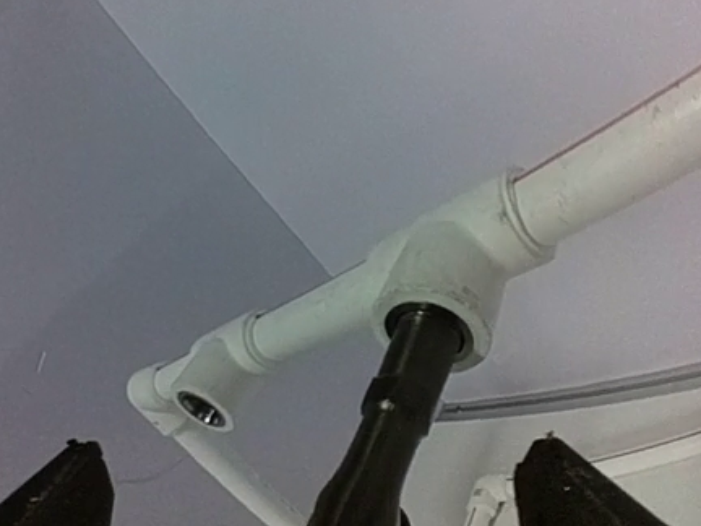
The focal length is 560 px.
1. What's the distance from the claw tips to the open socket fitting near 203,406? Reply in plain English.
That's about 18.2 cm.
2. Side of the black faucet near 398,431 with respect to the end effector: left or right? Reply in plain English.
Right.
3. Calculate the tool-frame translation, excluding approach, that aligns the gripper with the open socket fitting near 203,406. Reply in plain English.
Go 5.6 cm to the left and 12.1 cm down.
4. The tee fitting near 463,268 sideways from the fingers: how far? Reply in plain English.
Close to 4.1 cm to the right.
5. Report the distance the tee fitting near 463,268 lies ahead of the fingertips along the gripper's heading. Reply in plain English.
About 7.0 cm along the axis.
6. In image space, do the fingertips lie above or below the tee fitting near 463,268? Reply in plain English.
The fingertips appear below the tee fitting near 463,268 in the picture.
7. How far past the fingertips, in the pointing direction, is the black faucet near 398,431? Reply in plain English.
About 2.6 cm along the axis.
